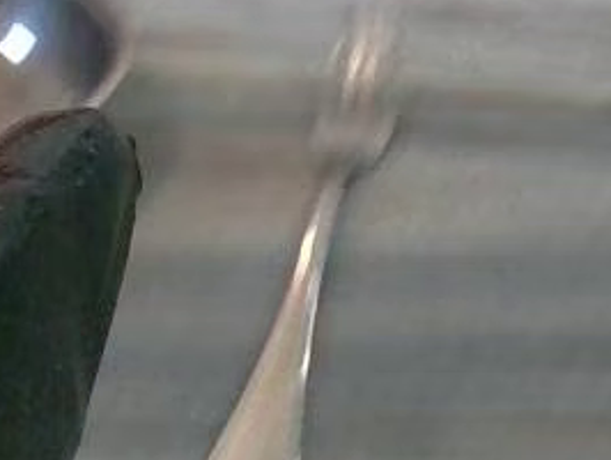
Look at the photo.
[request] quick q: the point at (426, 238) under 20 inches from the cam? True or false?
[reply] true
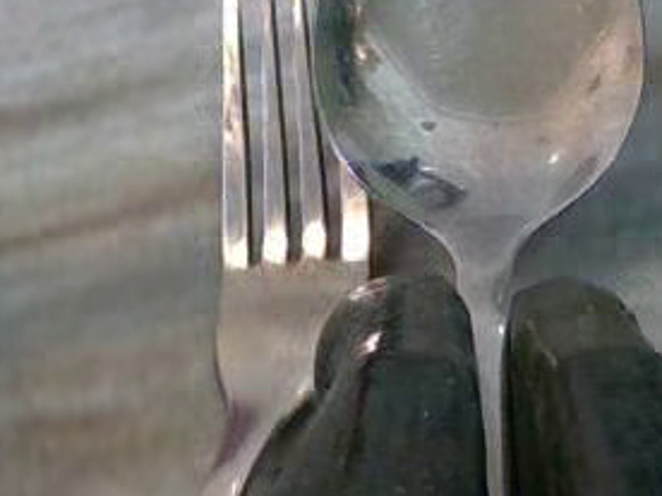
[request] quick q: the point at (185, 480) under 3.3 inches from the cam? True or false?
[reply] false
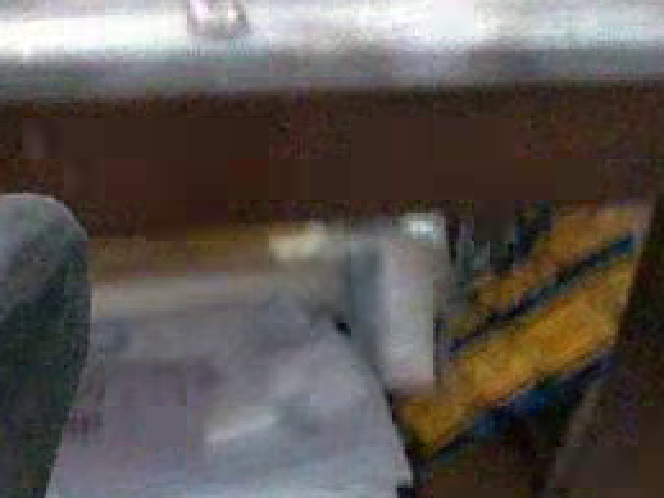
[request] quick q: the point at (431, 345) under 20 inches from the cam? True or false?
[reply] false
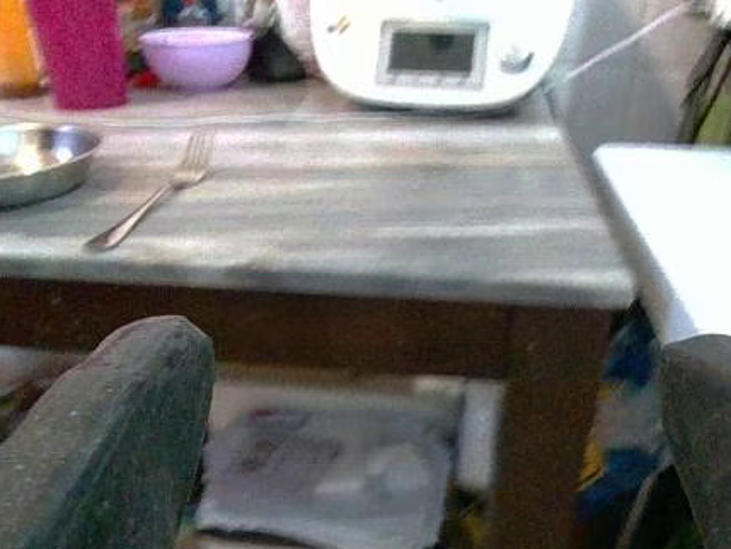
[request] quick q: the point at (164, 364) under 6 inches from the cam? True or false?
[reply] true
